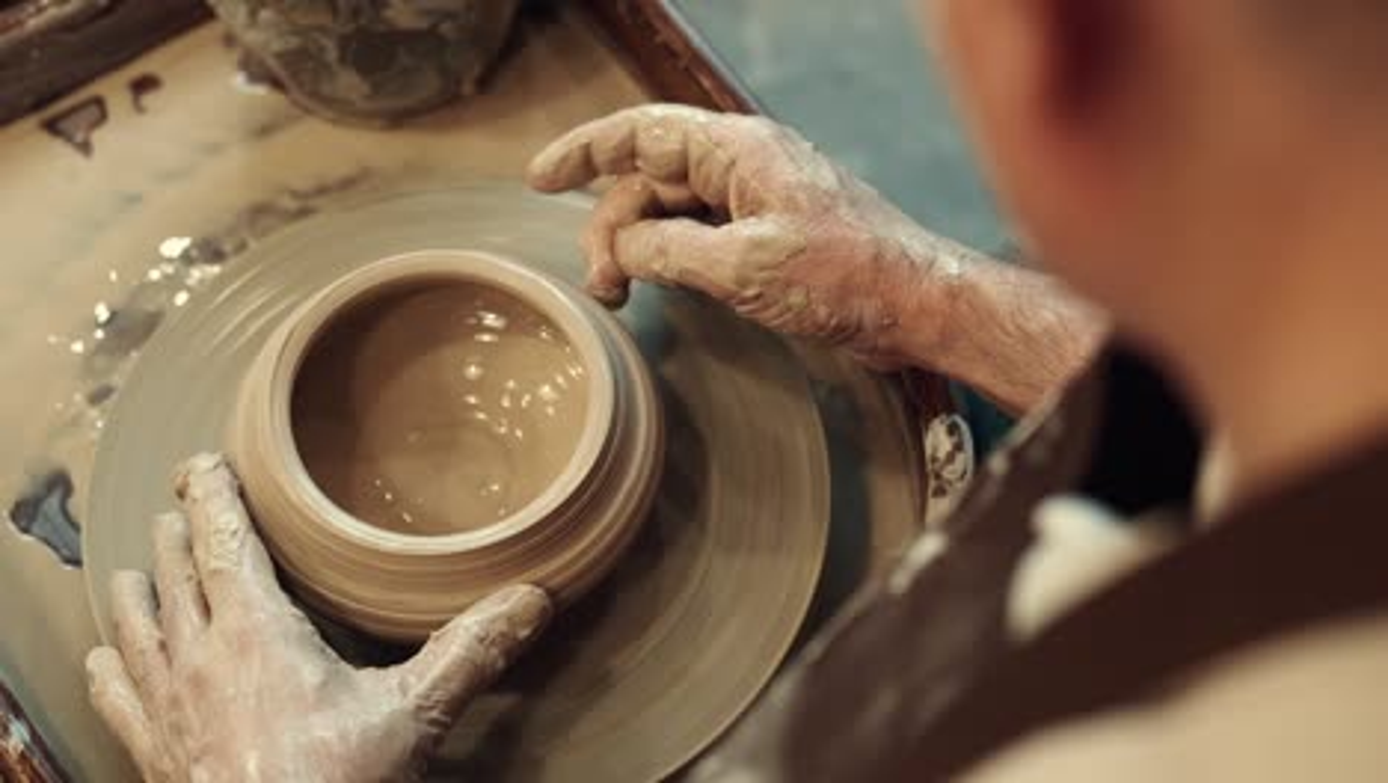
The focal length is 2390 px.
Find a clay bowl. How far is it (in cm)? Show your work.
Location: (443, 440)
Endpoints: (241, 476), (656, 404)
Size in the image = sqrt((656 - 241)^2 + (476 - 404)^2) = 421 px
True size ≈ 17.5 cm
Depth = focal length * true size / size in the image = 2390 * 17.5 / 421 = 99.3 cm
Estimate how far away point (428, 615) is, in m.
0.944
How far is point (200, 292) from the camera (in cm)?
103.7
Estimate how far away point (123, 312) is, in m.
1.061
